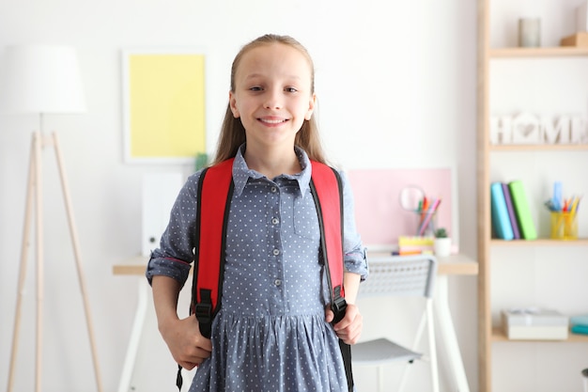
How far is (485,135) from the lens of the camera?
121 inches

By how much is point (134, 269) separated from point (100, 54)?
3.33ft

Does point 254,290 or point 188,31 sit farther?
point 188,31

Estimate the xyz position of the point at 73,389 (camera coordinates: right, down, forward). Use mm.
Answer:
(-977, 858, 3445)

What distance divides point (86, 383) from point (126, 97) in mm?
1272

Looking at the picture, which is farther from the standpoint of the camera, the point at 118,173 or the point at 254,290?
the point at 118,173

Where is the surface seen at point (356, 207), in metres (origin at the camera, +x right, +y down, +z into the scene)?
(0.27, 0.05, 3.34)

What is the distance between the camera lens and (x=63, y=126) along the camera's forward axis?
133 inches

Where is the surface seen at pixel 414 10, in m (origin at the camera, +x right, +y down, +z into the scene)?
(0.51, -0.78, 3.28)

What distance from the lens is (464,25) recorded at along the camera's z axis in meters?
3.27

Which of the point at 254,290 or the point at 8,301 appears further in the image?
the point at 8,301

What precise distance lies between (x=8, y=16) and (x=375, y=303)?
6.60 ft

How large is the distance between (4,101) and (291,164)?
6.51 feet

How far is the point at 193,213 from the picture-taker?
4.54 ft

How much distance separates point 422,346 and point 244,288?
7.24 ft

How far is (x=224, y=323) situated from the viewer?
1.32 meters

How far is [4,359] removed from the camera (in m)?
3.46

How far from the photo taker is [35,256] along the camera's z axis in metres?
3.43

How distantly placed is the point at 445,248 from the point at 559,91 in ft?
2.75

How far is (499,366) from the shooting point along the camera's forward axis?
3352 millimetres

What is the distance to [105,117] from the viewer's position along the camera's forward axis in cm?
338
